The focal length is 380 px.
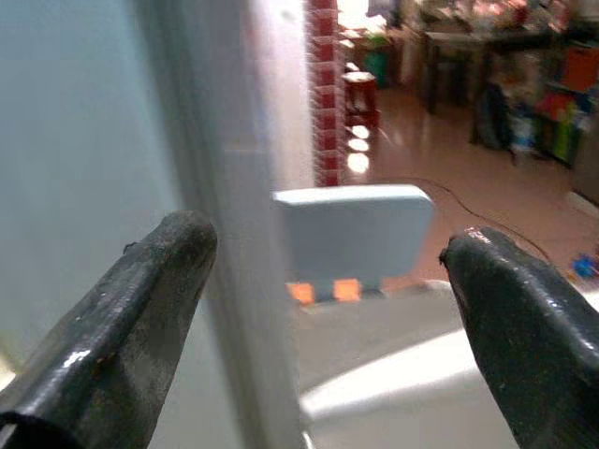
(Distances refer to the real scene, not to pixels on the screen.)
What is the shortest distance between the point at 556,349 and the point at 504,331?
14mm

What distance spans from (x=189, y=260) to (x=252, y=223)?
87mm

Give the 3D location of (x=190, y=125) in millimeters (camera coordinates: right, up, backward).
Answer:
(-45, 39, -153)

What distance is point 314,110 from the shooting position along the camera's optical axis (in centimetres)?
89.3

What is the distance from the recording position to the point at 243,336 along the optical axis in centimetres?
19.1

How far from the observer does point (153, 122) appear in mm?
158

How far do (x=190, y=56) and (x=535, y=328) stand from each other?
0.137 m

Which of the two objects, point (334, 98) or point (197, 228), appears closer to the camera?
point (197, 228)

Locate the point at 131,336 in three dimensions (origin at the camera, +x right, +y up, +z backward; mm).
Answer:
(-27, -18, -61)

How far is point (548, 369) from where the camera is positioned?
0.063 metres

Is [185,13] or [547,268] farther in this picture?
[185,13]

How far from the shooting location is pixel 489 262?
8.0 cm

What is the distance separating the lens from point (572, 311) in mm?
62

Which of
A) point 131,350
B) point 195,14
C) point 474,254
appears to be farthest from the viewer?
point 195,14

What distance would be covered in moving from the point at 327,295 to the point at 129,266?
27.91 inches

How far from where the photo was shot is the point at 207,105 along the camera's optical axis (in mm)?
148

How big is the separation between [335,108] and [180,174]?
77.7cm

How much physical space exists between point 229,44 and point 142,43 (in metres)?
0.035

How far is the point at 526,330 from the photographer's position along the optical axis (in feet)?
0.224

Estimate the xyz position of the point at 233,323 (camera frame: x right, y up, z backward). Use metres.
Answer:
(-0.034, -0.049, -0.186)

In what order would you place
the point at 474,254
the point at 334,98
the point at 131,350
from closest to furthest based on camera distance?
the point at 131,350 < the point at 474,254 < the point at 334,98

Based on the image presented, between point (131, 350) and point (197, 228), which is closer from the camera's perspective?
point (131, 350)

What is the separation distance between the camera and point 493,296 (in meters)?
0.079
